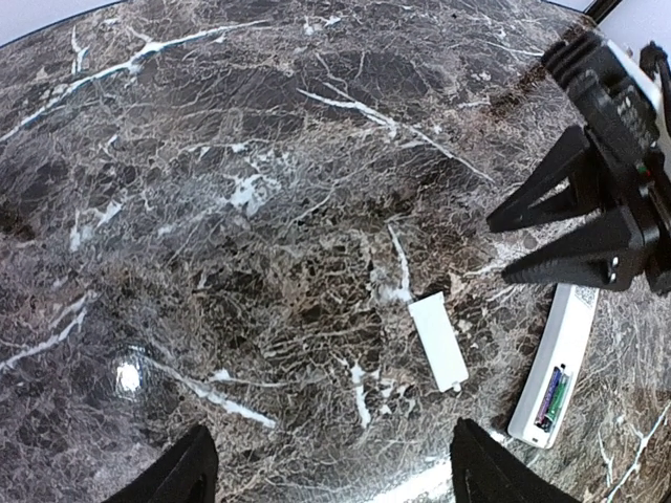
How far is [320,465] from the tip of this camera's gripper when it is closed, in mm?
119

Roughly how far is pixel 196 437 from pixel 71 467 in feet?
0.536

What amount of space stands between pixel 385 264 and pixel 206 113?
162 millimetres

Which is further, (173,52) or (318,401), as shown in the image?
(173,52)

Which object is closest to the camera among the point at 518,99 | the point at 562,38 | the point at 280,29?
the point at 280,29

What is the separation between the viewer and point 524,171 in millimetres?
280

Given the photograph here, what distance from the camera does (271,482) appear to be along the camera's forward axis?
0.179 m

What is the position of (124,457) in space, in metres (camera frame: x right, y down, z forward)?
(-0.119, 0.120, 0.164)

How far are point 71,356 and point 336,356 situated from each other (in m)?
0.163

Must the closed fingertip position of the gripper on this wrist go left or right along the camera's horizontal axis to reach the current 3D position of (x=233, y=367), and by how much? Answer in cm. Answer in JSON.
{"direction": "left", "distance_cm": 5.6}

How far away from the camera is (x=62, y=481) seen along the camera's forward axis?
0.149 meters

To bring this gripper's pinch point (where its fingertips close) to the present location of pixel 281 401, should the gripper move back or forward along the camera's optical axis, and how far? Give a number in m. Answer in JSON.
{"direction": "forward", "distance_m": 0.101}

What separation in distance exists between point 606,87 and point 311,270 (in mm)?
179

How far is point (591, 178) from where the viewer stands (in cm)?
16.5

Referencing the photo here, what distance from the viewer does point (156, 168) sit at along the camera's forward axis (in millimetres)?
215

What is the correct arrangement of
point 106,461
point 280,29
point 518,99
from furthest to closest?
point 518,99 > point 280,29 > point 106,461

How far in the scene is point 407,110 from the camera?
26.9cm

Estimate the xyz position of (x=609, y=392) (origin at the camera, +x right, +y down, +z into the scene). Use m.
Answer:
(0.259, 0.128, 0.241)

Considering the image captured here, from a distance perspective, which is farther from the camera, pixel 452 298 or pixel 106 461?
pixel 452 298

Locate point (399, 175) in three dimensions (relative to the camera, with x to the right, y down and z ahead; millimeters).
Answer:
(52, -55, 249)

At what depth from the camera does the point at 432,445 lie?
0.664 feet

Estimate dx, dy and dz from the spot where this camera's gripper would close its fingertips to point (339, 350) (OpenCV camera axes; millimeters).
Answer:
(5, 4, 116)

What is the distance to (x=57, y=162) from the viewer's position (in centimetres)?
20.1

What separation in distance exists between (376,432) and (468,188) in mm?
187

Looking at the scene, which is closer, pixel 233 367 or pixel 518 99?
pixel 233 367

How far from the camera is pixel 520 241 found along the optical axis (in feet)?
0.847

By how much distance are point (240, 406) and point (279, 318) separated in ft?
0.185
